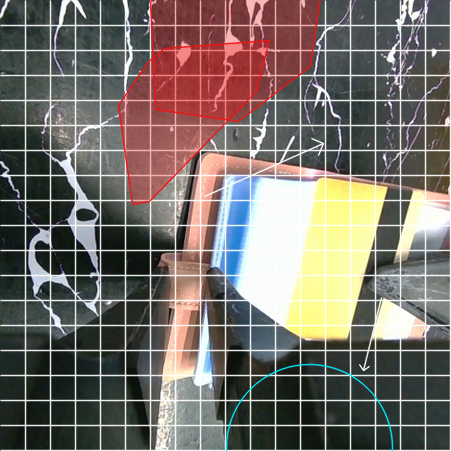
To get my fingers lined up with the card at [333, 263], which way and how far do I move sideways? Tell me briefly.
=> Probably 7.2 cm to the right.
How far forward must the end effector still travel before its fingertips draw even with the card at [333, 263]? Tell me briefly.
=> Around 2.4 cm forward.
